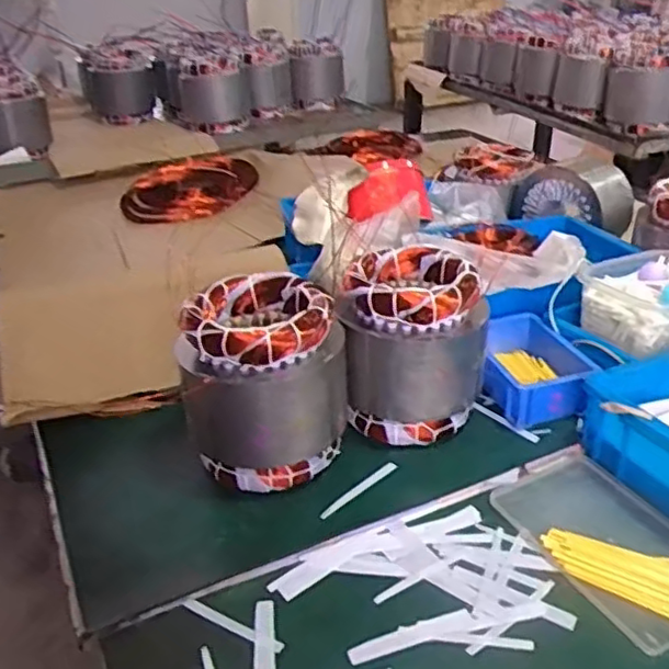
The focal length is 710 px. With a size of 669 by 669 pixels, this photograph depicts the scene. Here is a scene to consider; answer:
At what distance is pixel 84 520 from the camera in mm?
637

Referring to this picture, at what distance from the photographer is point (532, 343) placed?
0.848 m

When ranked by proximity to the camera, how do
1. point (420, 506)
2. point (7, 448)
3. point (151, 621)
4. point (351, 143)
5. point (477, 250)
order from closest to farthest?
point (151, 621) → point (420, 506) → point (477, 250) → point (351, 143) → point (7, 448)

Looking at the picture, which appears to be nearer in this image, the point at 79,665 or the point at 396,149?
the point at 79,665

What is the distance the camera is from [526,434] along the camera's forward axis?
2.351 ft

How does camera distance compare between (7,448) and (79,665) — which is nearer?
(79,665)

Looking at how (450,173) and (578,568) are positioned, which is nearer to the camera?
(578,568)

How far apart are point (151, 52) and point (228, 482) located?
62.51 inches

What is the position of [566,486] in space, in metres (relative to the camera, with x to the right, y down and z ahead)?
(0.216, 0.142, 0.658)

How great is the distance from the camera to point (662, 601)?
1.779 feet

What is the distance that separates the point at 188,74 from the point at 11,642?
139.2cm

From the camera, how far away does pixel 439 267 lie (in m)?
0.743

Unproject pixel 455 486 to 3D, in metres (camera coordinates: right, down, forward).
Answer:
(0.114, 0.143, 0.665)

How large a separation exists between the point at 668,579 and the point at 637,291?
1.077ft

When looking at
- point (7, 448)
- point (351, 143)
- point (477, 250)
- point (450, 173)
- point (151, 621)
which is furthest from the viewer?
point (7, 448)

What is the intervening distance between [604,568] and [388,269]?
350 mm

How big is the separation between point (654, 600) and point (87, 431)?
572 millimetres

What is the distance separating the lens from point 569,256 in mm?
798

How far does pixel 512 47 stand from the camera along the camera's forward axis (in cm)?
186.6

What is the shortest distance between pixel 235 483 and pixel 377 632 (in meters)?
0.206

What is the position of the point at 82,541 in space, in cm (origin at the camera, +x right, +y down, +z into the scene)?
(-21.9, 17.9, 61.2)

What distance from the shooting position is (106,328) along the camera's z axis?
1.088m

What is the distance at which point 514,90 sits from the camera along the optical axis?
1.946 metres
